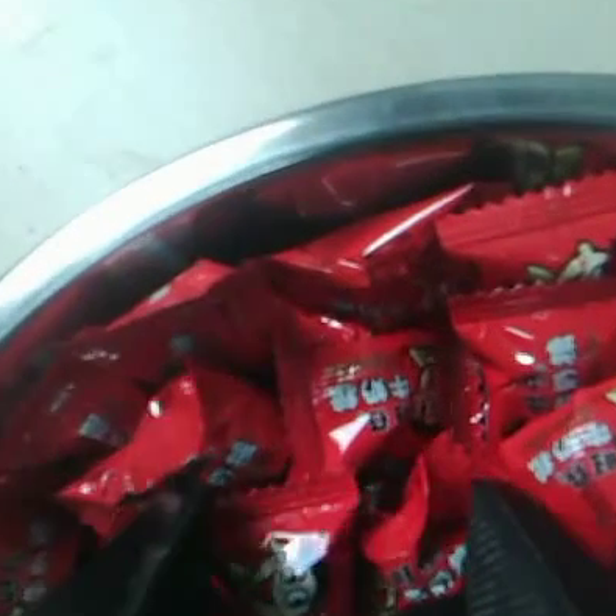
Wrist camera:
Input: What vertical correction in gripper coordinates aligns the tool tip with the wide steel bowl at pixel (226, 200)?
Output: up by 0.049 m
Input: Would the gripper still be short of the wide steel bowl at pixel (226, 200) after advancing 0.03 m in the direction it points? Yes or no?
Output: no
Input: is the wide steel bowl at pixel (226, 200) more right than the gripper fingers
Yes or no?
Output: no
